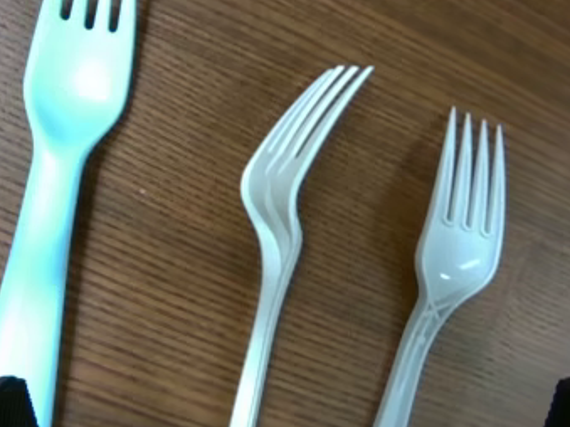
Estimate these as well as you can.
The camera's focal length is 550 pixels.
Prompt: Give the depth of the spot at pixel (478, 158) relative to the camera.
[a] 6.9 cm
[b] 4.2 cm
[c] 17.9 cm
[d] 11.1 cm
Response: [c] 17.9 cm

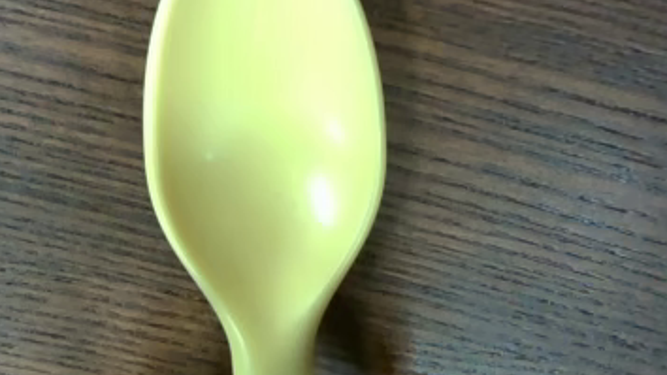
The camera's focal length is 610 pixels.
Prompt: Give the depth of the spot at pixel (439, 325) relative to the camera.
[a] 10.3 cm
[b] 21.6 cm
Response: [a] 10.3 cm

